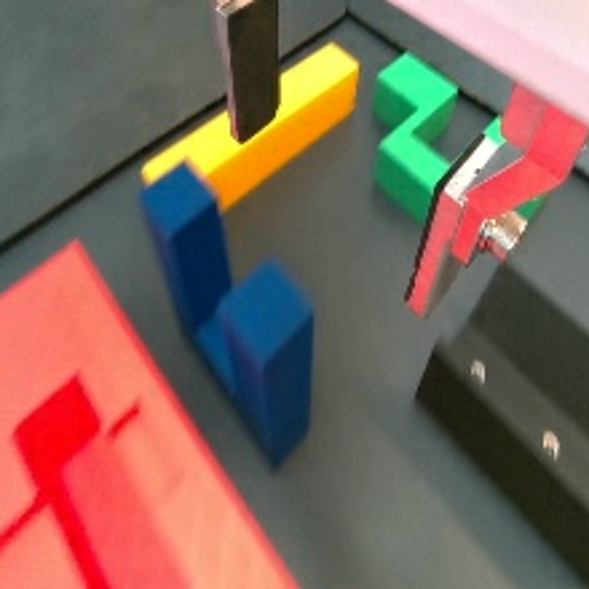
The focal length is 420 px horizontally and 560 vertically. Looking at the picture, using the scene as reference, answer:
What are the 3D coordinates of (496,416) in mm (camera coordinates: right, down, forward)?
(105, 47, 214)

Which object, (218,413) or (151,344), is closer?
(218,413)

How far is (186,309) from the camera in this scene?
24.0 cm

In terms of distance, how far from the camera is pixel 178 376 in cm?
27.6

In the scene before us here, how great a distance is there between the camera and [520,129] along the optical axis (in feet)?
0.314

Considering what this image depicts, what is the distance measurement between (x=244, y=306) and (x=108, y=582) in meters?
0.134

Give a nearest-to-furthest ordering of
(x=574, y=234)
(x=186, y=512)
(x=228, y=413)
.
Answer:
(x=186, y=512) → (x=228, y=413) → (x=574, y=234)

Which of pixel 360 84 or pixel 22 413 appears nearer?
pixel 22 413

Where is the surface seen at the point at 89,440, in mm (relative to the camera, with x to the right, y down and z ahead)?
(-120, 64, 249)

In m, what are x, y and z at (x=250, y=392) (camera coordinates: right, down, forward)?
(-0.021, 0.035, 0.202)

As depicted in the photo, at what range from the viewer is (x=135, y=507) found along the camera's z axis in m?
0.232

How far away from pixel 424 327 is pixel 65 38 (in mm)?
322

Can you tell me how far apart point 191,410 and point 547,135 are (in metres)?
0.230

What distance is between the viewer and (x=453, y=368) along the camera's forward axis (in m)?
0.224

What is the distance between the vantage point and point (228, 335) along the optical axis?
0.188 m

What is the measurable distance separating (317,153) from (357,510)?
229mm

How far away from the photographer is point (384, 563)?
226 millimetres

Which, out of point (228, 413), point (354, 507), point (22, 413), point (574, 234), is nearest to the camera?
point (22, 413)

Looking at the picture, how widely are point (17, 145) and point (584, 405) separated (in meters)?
0.414

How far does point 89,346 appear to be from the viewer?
0.224 meters

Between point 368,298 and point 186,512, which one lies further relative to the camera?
point 368,298

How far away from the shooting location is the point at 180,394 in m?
0.271

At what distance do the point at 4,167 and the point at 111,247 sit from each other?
0.290ft
